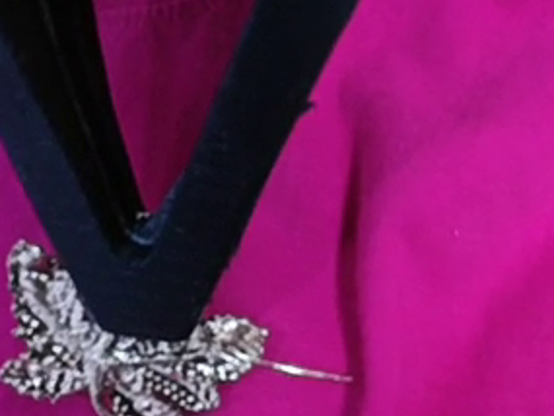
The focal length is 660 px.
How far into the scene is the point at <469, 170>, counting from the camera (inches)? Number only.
4.3
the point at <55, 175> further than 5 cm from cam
Yes.
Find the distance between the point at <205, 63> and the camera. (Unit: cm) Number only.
12.9
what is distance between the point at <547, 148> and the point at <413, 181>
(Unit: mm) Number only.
25
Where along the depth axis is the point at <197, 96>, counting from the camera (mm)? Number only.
127
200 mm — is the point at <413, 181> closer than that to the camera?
Yes.
